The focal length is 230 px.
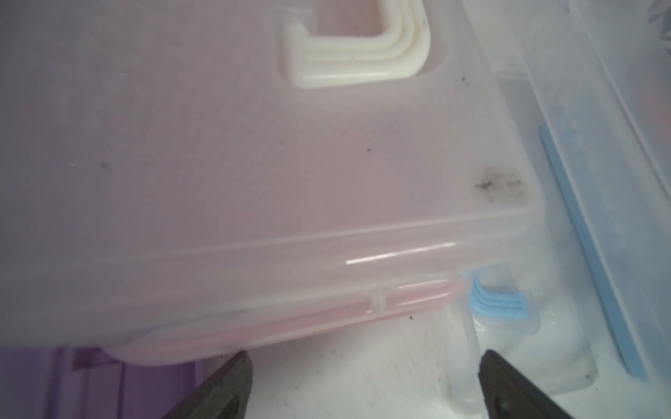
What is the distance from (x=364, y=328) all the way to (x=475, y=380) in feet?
0.290

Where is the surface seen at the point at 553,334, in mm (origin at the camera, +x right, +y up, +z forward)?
(167, -89, 192)

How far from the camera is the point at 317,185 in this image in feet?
0.203

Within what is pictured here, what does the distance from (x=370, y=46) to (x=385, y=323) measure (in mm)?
156

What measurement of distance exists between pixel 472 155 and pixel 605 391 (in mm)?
249

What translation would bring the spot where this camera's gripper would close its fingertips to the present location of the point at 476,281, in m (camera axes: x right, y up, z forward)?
(0.105, 0.003, 0.099)

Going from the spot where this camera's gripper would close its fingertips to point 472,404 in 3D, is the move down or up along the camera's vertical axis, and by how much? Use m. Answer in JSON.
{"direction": "down", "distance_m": 0.071}

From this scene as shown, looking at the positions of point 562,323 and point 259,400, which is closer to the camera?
point 259,400

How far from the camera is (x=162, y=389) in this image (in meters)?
0.132

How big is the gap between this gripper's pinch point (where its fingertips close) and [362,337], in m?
0.074

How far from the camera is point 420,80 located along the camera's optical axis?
0.077 metres

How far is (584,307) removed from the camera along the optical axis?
20.6 cm

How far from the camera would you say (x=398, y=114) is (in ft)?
0.237

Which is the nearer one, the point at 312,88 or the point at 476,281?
the point at 312,88

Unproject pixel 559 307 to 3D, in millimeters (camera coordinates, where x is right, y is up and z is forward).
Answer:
(180, -71, 201)

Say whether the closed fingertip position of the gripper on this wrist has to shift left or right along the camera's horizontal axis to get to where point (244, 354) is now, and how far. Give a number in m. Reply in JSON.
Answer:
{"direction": "left", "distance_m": 0.040}

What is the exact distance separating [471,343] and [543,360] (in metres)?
0.063

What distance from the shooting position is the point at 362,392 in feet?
0.504

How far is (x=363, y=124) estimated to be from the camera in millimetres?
70

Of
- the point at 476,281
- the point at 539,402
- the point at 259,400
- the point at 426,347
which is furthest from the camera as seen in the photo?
the point at 476,281

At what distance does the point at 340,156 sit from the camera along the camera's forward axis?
2.57 inches

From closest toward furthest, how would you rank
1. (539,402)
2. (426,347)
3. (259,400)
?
(539,402)
(259,400)
(426,347)

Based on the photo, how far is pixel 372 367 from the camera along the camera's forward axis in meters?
0.159

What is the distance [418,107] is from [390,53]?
0.018 meters

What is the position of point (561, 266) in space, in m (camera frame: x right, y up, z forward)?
(0.194, -0.040, 0.214)

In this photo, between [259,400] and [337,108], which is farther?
[259,400]

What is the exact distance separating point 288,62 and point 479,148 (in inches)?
2.44
